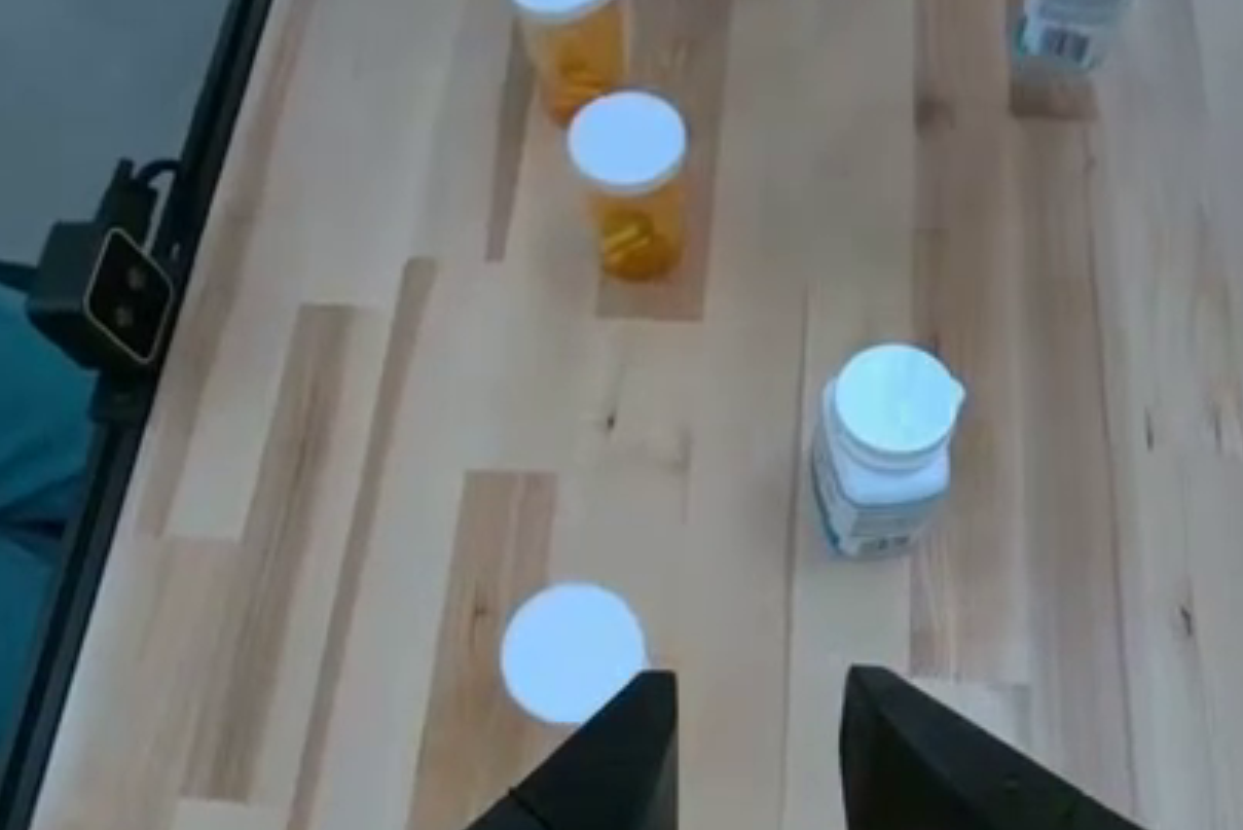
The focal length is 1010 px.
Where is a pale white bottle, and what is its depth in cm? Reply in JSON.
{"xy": [889, 402], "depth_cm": 31.7}
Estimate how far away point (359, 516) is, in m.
0.41
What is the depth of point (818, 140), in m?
0.46
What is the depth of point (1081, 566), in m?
0.38
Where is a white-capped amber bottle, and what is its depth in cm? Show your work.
Location: (630, 134)
Opposite edges: (627, 94), (627, 279)
Size in the image = 279 - 94 = 185 px
Actual size ≈ 7.5 cm
Depth = focal length * actual size / size in the image = 1010 * 7.5 / 185 = 40.9 cm
